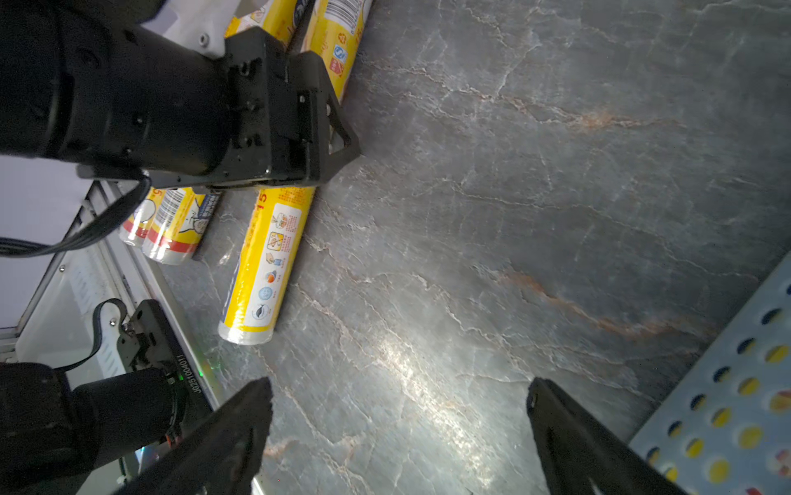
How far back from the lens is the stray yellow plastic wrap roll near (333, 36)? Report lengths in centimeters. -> It's 20.9 centimetres away.
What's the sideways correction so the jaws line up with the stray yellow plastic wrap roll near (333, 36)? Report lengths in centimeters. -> Something like 4.9 centimetres left.
